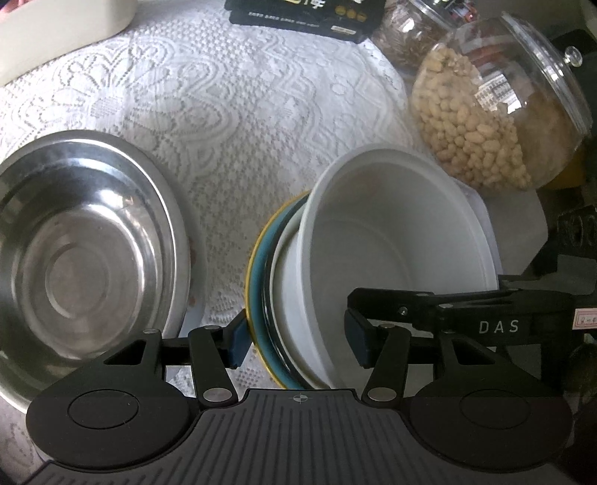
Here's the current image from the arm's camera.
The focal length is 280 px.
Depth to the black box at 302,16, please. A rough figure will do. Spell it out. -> Thirty-one centimetres
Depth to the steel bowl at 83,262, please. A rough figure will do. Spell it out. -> Sixteen centimetres
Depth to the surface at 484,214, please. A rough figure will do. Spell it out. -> Thirty-four centimetres
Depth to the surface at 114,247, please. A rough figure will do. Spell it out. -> Seventeen centimetres
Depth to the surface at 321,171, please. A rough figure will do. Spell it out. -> Twenty-seven centimetres
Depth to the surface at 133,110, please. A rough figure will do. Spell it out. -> Twenty-one centimetres
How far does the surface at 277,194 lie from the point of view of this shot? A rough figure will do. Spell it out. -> Twenty-four centimetres
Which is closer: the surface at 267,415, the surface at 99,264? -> The surface at 267,415
